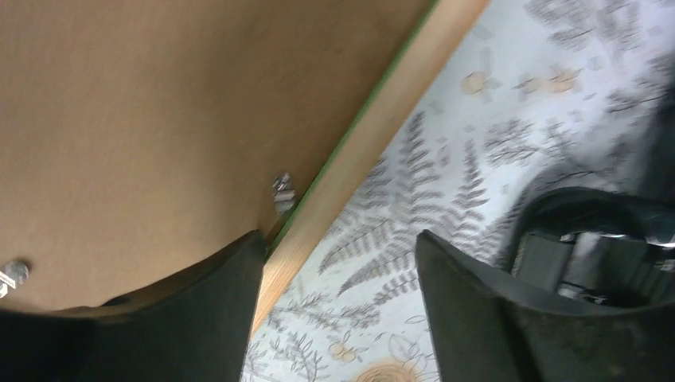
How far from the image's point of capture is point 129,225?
0.145 meters

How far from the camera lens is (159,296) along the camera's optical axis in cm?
7.7

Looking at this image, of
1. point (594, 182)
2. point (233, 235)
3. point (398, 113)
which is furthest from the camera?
point (594, 182)

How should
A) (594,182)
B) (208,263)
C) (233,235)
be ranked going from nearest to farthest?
(208,263), (233,235), (594,182)

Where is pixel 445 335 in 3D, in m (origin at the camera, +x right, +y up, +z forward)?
(0.032, -0.044, 0.106)

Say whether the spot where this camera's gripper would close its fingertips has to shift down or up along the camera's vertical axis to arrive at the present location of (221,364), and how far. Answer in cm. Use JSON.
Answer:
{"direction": "down", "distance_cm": 3.0}

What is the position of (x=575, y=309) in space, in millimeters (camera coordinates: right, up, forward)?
(43, -21, 62)

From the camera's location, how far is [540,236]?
0.532ft

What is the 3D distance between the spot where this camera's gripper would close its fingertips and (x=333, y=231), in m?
0.020

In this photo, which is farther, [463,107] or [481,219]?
[481,219]

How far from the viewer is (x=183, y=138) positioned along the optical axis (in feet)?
0.435

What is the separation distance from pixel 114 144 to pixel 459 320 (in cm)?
13.6

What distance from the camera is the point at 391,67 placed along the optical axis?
0.416 feet

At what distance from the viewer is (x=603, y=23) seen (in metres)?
0.145

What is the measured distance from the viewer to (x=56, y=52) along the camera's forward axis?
0.381ft

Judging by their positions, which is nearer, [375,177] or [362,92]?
[362,92]

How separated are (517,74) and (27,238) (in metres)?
0.219

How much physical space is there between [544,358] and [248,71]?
121 mm

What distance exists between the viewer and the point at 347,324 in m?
0.194

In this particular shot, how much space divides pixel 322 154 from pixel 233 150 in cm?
3.5

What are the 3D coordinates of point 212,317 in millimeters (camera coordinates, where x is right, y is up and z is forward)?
(-34, -32, 89)

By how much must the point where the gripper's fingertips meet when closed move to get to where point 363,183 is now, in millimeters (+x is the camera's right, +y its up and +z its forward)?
(11, 24, 12)

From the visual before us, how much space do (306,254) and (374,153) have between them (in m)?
0.054

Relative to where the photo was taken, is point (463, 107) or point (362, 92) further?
point (463, 107)

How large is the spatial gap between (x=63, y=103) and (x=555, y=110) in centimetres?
20.3

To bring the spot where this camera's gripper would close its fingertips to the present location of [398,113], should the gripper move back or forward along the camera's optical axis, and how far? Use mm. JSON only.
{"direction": "back", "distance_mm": 19}

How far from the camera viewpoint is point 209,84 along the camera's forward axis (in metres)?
0.126
